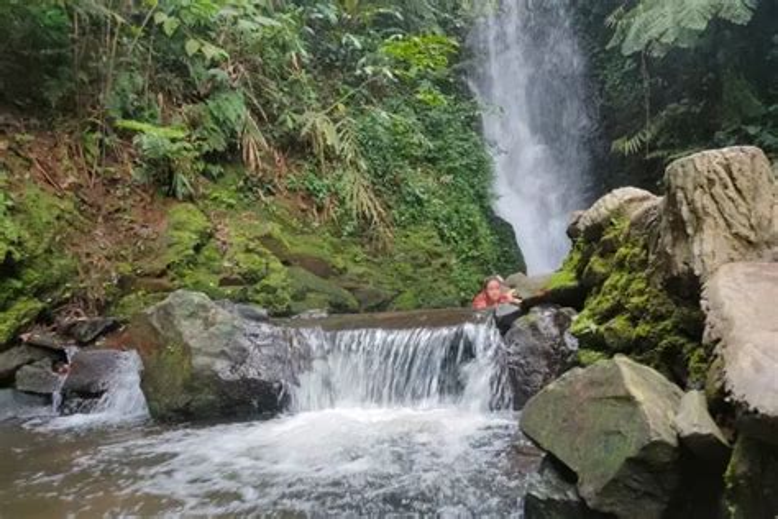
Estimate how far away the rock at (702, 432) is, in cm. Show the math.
Edge pixels: (686, 391), (723, 465)
True size ≈ 32.7 cm
Size in pixels = √((723 - 686)² + (465 - 391)²) = 83 px
Focal length ≈ 680 px
Depth = focal length · true size / size in pixels = 680 · 32.7 / 83 = 267.9 cm
